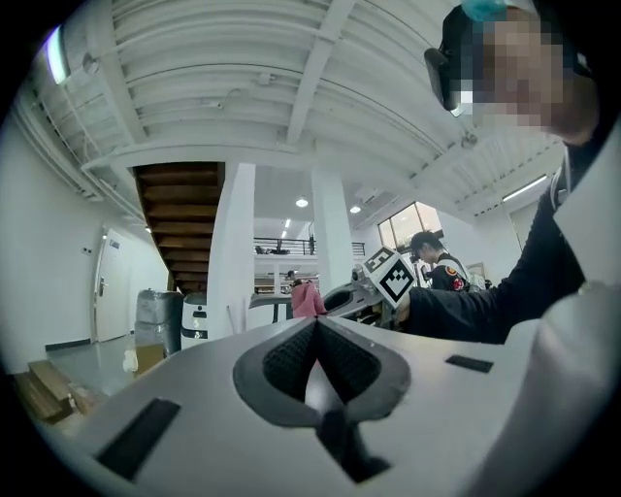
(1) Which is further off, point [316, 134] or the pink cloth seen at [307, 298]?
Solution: point [316, 134]
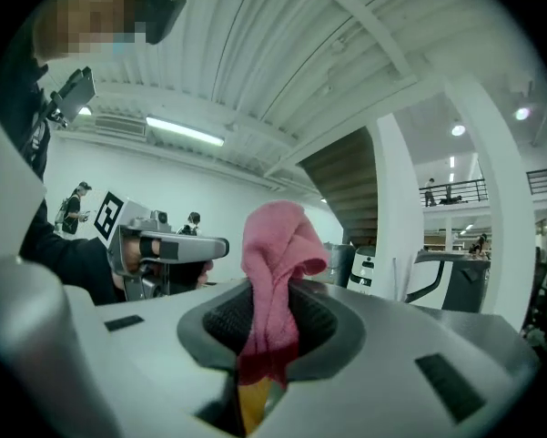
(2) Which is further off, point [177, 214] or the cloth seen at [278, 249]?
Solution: point [177, 214]
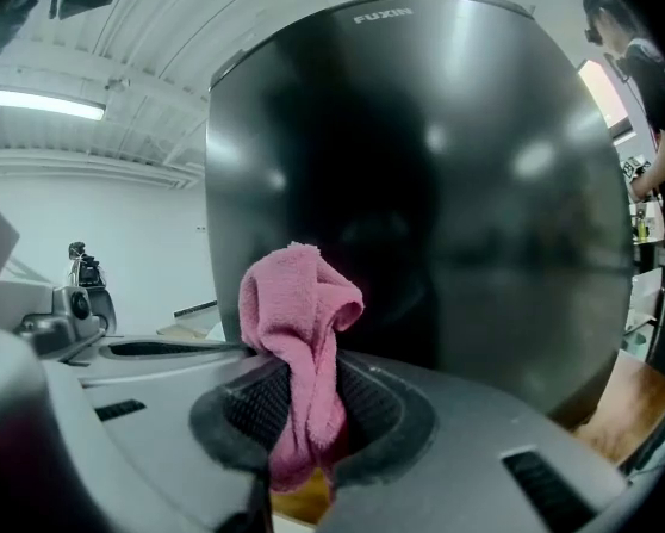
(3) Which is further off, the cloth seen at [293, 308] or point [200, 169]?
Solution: point [200, 169]
